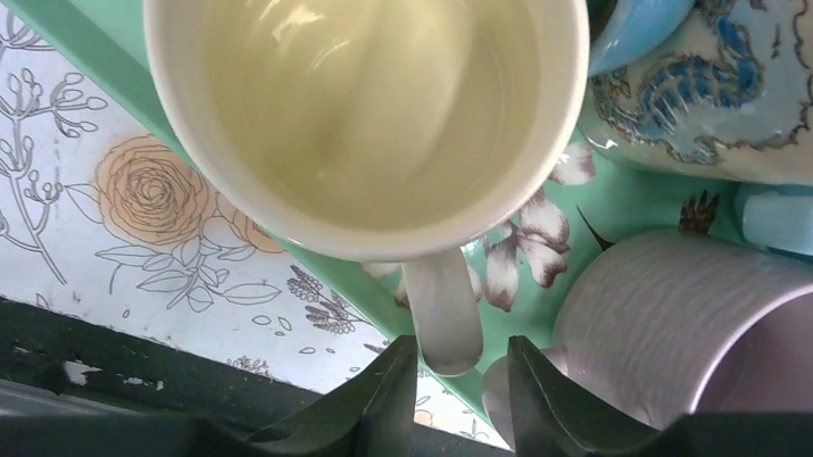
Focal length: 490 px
Input: The mug near (705, 326) is to the right of the end effector, true? Return a boolean.
Output: True
